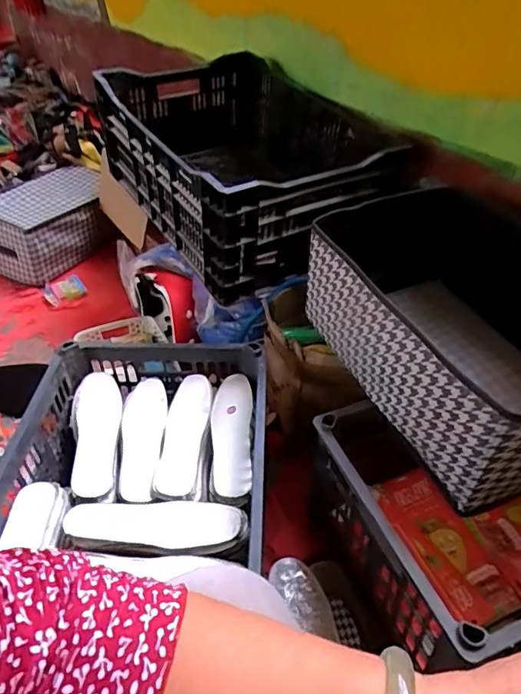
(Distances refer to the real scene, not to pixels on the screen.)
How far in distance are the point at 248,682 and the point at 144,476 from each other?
518mm

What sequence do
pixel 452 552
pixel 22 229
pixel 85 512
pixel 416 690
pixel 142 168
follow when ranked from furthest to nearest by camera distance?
pixel 22 229, pixel 142 168, pixel 452 552, pixel 85 512, pixel 416 690

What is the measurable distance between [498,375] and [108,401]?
0.644 m

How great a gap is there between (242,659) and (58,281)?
1469 millimetres

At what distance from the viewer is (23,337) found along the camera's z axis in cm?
138.4

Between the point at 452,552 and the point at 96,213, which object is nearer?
the point at 452,552

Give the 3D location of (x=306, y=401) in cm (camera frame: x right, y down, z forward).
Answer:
(7.9, 9.4, 87.7)

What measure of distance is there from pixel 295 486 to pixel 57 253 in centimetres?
115.0

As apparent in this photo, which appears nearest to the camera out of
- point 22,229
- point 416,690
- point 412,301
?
point 416,690

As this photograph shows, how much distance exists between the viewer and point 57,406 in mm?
831

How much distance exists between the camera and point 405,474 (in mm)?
872

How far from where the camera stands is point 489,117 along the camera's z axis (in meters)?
0.832

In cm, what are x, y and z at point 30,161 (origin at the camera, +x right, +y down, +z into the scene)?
(-86.7, -69.9, 192.8)

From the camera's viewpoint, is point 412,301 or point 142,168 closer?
point 412,301

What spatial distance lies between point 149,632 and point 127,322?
1.028 metres

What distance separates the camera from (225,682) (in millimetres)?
246

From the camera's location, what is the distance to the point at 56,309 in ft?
4.838

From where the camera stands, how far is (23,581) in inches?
10.25

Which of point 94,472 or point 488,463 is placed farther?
point 94,472

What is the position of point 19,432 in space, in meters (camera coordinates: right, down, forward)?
(-0.323, 0.115, 0.686)

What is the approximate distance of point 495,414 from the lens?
0.512 metres

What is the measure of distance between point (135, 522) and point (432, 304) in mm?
596

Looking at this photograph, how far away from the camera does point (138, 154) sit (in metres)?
1.063
